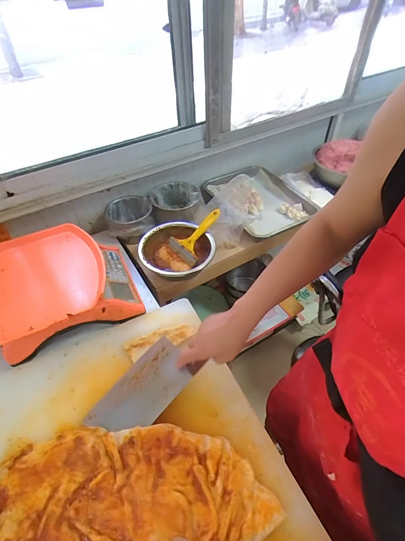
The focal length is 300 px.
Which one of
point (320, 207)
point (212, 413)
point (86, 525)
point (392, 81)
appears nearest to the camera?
point (86, 525)

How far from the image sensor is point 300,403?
0.545 meters

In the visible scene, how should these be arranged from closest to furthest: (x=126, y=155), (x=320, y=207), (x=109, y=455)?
(x=109, y=455) → (x=126, y=155) → (x=320, y=207)

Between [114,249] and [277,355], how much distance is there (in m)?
0.946

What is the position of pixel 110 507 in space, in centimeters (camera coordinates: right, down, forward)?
(-13.5, 34.9, 44.4)

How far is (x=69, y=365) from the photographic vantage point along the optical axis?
603 mm

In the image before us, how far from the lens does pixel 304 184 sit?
101.0 cm

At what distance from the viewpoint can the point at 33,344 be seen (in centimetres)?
60.7

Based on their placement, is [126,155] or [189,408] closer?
[189,408]

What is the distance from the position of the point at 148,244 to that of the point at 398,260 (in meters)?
0.636

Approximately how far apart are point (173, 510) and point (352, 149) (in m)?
1.041

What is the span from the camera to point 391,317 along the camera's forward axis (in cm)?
25.5

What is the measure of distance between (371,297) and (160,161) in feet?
2.357

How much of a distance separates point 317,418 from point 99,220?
75.7 cm

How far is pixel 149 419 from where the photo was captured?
0.512 m

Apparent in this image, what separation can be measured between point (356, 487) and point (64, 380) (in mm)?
502

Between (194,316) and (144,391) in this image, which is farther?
(194,316)

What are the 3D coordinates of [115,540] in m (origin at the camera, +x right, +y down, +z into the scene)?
(-0.121, 0.377, 0.421)

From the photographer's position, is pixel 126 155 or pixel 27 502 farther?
pixel 126 155

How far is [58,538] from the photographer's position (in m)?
0.425

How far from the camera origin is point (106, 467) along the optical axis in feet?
1.568

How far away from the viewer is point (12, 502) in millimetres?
455

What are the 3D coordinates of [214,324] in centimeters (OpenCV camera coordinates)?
(2.1, 9.2, 51.4)
